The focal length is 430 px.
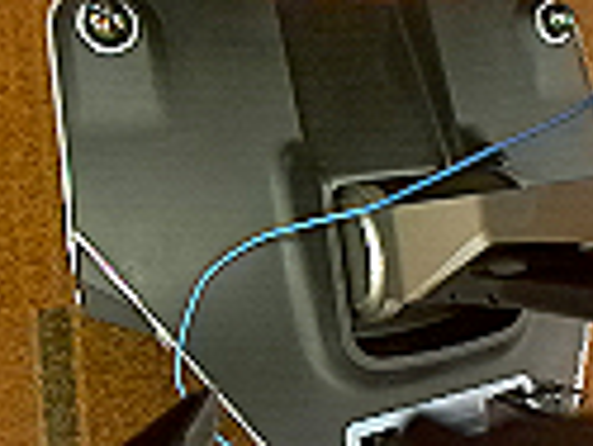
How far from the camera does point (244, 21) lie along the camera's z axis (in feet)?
1.482

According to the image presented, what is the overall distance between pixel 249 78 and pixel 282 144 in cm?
7.9

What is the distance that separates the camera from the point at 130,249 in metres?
0.378

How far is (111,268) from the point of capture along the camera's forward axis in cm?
37.1

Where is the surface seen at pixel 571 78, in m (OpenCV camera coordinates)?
(0.357, -0.188, 0.573)

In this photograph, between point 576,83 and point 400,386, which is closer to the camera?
point 400,386

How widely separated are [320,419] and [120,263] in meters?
0.228

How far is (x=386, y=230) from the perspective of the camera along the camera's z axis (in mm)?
336

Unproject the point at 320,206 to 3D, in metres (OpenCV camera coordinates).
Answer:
(0.022, -0.015, 0.400)

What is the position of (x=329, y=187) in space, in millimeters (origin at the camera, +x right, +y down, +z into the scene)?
(30, -33, 395)

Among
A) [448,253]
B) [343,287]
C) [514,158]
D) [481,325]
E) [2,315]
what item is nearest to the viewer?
[448,253]

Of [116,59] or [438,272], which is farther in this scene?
[116,59]

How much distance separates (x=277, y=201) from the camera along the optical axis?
413mm

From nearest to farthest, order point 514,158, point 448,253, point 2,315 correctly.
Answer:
point 448,253, point 514,158, point 2,315

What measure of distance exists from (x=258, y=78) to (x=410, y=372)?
33.1 cm

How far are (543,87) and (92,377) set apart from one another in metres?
0.746

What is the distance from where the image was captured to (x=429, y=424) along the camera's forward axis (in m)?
0.090

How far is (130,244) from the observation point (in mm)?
379

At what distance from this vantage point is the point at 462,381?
1.463ft

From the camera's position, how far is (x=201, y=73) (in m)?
0.428

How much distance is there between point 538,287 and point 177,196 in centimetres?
29.8

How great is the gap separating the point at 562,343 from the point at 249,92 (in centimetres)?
44.1

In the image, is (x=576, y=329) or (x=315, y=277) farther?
(x=576, y=329)
